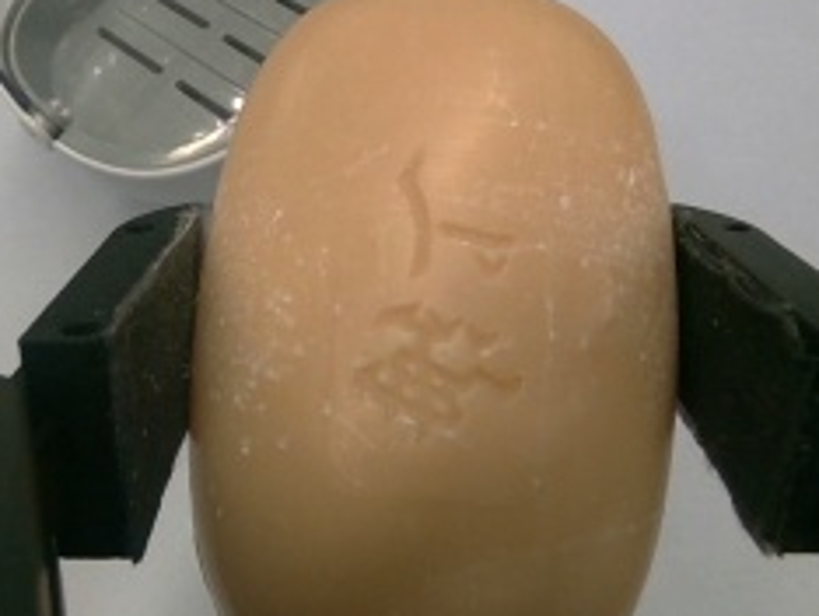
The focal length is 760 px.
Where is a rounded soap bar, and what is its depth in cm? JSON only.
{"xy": [435, 390], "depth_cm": 7.4}
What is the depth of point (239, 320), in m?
0.081
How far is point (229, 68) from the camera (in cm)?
18.2
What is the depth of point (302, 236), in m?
0.081
